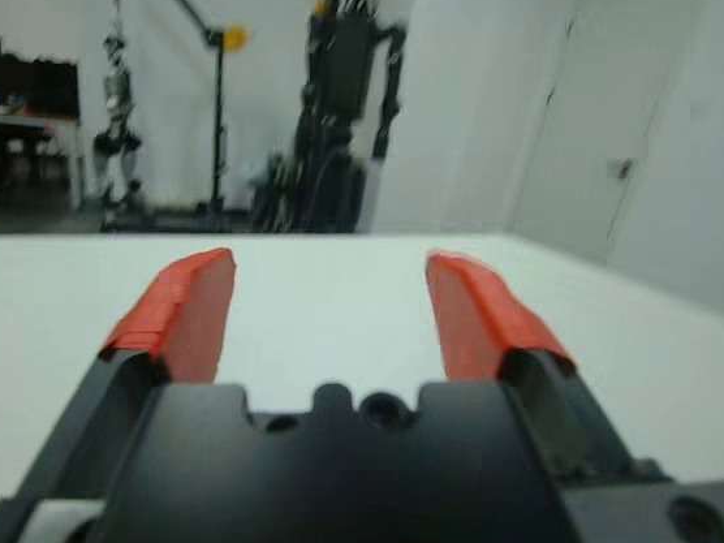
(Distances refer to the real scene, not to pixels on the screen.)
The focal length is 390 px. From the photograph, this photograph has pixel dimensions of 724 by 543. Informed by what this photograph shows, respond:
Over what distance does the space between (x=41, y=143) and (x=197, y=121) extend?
135.9cm

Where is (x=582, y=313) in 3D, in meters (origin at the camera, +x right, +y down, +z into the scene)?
(0.319, 0.062, 0.592)

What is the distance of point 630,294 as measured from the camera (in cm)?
73.2

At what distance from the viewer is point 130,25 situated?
8.899ft

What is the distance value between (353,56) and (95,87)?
82.40 inches

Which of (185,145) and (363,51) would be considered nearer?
(363,51)

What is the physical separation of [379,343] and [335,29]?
5.986 ft

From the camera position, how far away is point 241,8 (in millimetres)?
2942

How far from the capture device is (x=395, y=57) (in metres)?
1.801

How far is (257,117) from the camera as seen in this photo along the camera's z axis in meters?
3.244

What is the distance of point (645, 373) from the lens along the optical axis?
433mm

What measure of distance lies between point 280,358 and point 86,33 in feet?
11.083

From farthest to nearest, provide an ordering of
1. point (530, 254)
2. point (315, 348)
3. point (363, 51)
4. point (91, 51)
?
point (91, 51) → point (363, 51) → point (530, 254) → point (315, 348)

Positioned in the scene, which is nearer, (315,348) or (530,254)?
(315,348)

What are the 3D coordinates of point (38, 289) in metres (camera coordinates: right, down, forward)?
(-0.335, 0.018, 0.380)

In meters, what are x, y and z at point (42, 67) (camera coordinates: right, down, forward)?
(-2.396, -1.539, 2.825)

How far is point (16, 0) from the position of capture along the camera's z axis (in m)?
2.868

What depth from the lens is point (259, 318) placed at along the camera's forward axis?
0.405 metres

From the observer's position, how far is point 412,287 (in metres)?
0.583

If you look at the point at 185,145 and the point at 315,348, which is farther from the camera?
the point at 185,145

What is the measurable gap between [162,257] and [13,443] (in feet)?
1.173

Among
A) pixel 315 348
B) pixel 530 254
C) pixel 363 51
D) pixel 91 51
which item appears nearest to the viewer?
pixel 315 348

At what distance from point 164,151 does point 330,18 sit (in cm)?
190.5
